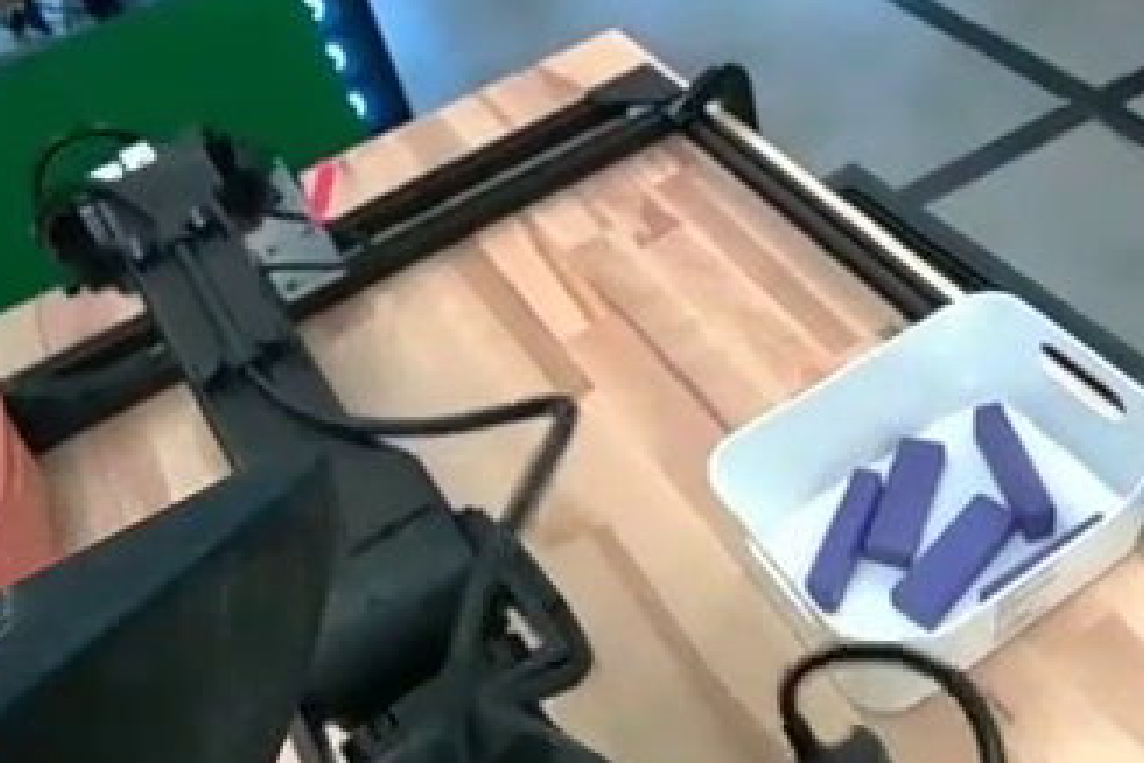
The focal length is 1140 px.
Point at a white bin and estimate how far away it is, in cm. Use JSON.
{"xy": [977, 355], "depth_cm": 61.7}
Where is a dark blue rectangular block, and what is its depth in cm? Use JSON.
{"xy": [970, 540], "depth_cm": 57.3}
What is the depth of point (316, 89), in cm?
178.2
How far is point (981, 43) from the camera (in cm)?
243.3
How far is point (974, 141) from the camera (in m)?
2.19
